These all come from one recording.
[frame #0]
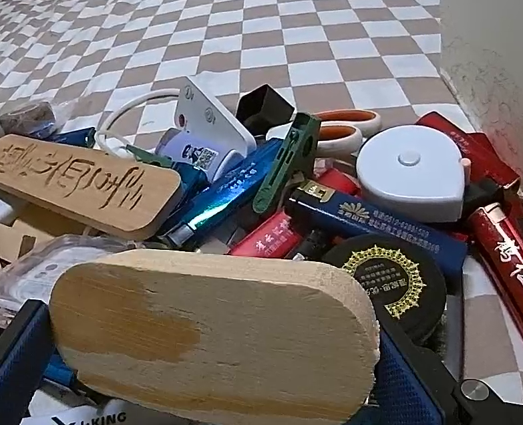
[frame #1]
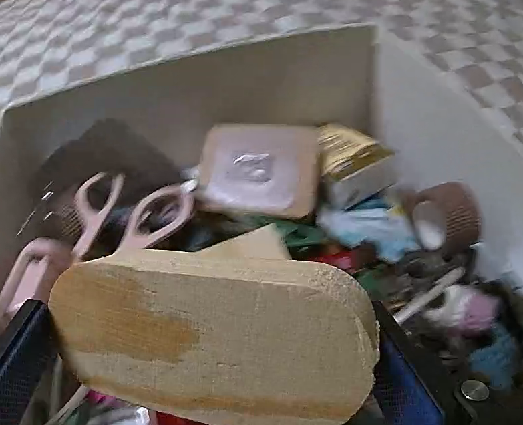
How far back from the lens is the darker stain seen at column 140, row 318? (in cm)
Roughly 9.2 cm from the viewpoint.

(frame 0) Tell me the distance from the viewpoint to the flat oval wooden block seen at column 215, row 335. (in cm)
Approximately 9.0 cm.

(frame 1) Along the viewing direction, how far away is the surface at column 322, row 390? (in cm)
That's 8.8 cm.

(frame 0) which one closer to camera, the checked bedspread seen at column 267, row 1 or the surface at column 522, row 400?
The surface at column 522, row 400, I think.

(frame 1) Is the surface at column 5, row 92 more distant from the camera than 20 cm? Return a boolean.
true

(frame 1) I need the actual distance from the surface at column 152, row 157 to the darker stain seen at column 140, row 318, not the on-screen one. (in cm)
About 14.5 cm, straight-line.

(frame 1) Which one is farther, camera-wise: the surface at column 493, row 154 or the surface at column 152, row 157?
The surface at column 152, row 157 is the more distant one.

